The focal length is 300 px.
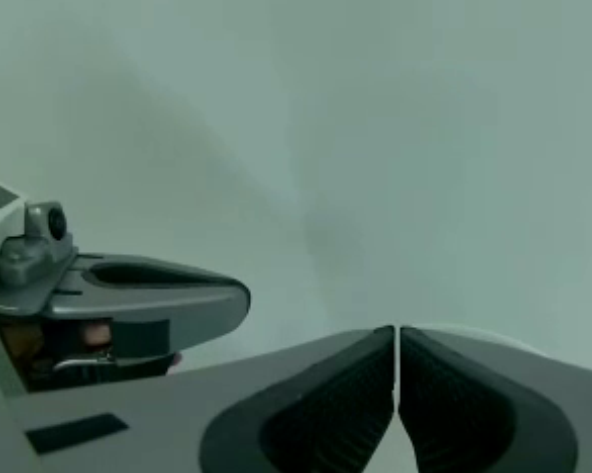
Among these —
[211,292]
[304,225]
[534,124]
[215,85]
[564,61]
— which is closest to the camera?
[211,292]

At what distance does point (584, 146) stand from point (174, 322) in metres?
0.514

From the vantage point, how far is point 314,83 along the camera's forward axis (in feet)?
2.169

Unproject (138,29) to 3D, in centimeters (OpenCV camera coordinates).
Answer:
(-33.7, -37.9, 52.6)

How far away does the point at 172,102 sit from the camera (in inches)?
23.70

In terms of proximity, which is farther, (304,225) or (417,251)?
(304,225)

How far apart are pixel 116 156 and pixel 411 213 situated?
0.574 metres

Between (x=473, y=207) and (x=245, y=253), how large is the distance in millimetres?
518

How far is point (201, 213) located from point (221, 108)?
0.232 meters

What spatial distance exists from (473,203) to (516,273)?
0.156 meters

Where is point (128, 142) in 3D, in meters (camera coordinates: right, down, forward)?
(-0.323, -0.162, 0.565)

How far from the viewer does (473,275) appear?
528mm

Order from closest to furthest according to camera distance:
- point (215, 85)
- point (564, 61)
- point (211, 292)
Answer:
point (211, 292), point (564, 61), point (215, 85)

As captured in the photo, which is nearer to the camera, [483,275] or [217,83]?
[483,275]

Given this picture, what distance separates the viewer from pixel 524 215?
0.409 m

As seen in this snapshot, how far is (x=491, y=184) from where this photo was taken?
1.424ft

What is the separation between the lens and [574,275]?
37.3 cm

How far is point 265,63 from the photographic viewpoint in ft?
2.342

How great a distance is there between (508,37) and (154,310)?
52.8 centimetres

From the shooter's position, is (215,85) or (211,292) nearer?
(211,292)

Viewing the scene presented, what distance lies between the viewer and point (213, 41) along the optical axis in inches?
24.55

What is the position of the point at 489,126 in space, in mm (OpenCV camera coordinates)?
(304, -174, 399)

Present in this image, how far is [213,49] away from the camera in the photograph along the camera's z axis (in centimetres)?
62.8
